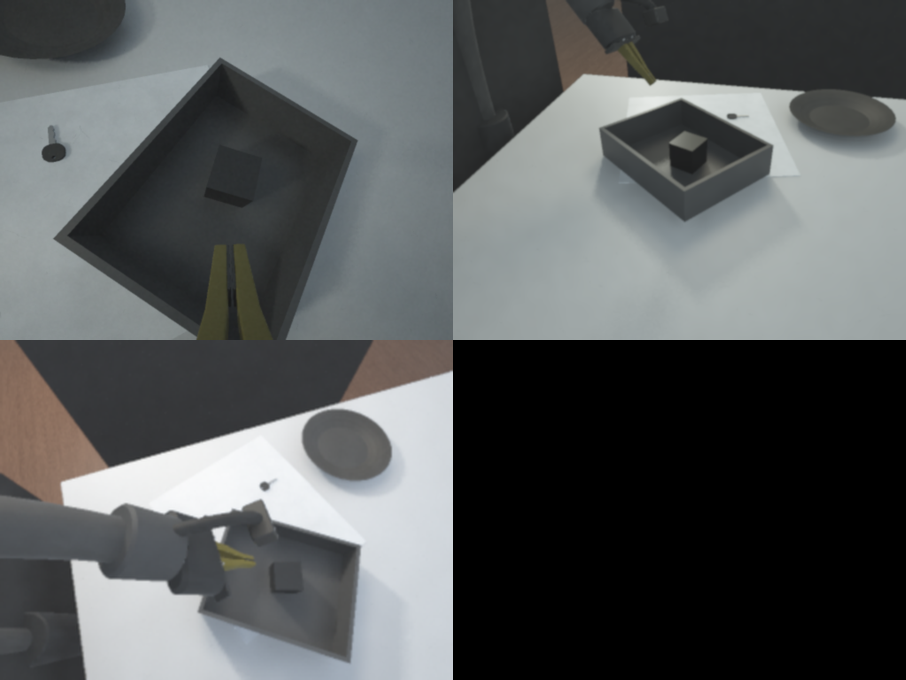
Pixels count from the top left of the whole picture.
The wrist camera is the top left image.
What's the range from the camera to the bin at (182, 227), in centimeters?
Approximately 21.5 centimeters.
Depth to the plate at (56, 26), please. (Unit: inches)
The camera is 10.9 inches from the plate at (56, 26).
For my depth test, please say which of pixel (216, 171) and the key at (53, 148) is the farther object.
I'd go with the key at (53, 148).
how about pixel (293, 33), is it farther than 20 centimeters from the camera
yes
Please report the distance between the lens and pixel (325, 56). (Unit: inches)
Its depth is about 14.0 inches.
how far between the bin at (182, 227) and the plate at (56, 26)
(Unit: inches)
My estimate is 13.5 inches.
